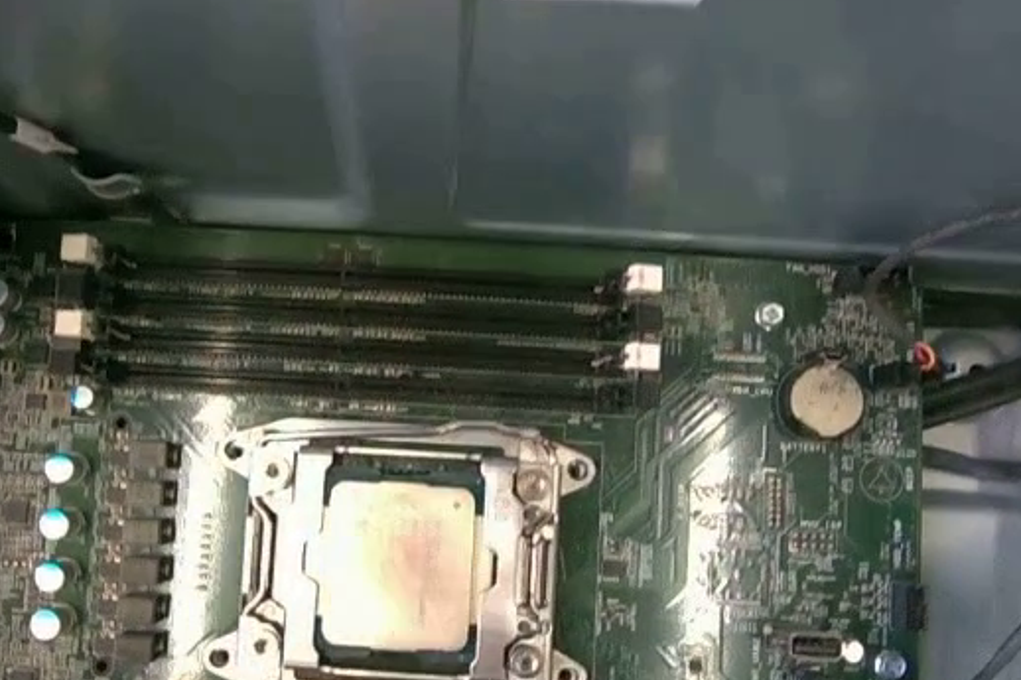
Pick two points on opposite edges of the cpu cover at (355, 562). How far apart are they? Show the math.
Real span ≈ 8.2 cm
Edges: (244, 558), (554, 570)
Span in pixels = √((554 - 244)² + (570 - 558)²) = 310 px
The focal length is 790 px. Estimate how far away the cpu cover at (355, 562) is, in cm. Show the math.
Distance = focal length · real span / span in pixels = 790 · 8.2 / 310 = 20.9 cm
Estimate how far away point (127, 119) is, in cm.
17.1
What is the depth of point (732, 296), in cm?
21.8
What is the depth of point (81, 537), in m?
0.212
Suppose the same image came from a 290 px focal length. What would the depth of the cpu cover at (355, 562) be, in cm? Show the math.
Distance = focal length · real span / span in pixels = 290 · 8.2 / 310 = 7.7 cm
